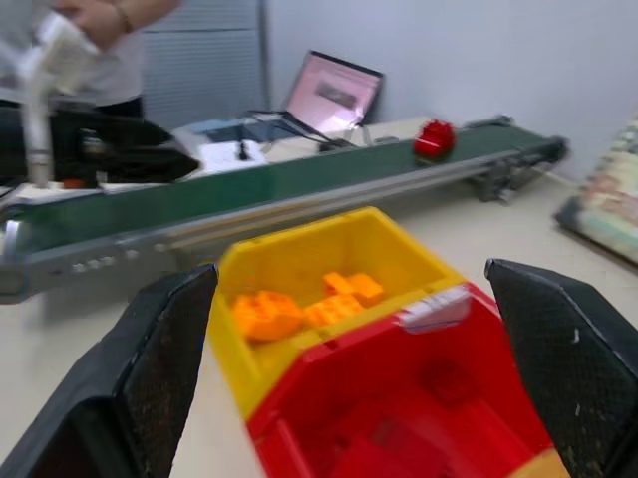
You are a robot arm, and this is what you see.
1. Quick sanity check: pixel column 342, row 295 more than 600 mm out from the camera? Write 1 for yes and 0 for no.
0
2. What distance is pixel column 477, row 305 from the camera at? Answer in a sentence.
Looking through the camera, pixel column 477, row 305 is about 271 mm away.
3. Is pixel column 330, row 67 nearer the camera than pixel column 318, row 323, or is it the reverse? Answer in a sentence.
Of pixel column 330, row 67 and pixel column 318, row 323, nearest the camera position is pixel column 318, row 323.
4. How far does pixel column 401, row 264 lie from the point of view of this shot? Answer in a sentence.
The depth of pixel column 401, row 264 is 337 mm.
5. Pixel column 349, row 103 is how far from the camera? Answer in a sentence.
From the lens, pixel column 349, row 103 is about 1045 mm away.
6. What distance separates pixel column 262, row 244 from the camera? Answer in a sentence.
The distance between the lens and pixel column 262, row 244 is 314 mm.
